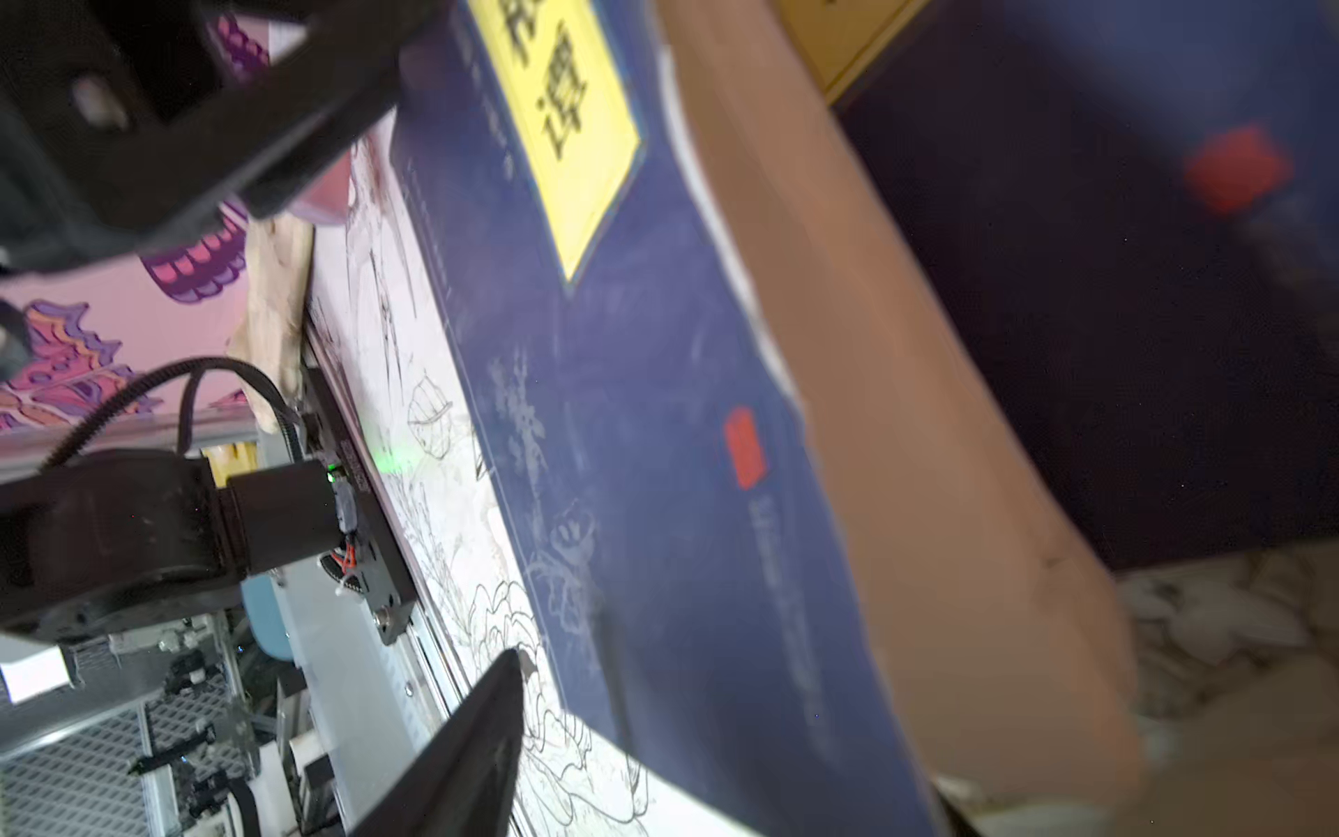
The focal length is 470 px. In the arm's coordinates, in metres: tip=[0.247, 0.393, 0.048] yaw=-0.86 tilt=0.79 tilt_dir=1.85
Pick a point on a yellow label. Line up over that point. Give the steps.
Yellow label: at (546, 44)
Going straight down, the gripper lands at: (734, 610)
Offset right in the picture: about -0.009 m
Offset up in the picture: about 0.105 m
Picture right, in the arm's axes = (cos(yaw), sin(yaw)) = (cos(-0.86), sin(-0.86)) = (0.652, -0.758)
Picture up, in the arm's axes = (-sin(yaw), cos(yaw)) = (0.758, 0.652)
Move = offset right * picture right + offset up * picture up = -0.009 * (0.652, -0.758) + 0.105 * (0.758, 0.652) = (0.074, 0.075) m
Target = tip + move = (0.247, 0.393) + (0.074, 0.075) = (0.321, 0.468) m
Distance to move = sqrt(0.074^2 + 0.075^2) = 0.105 m
Lined up before the move (within 0.02 m)? 0.105 >= 0.02, so no
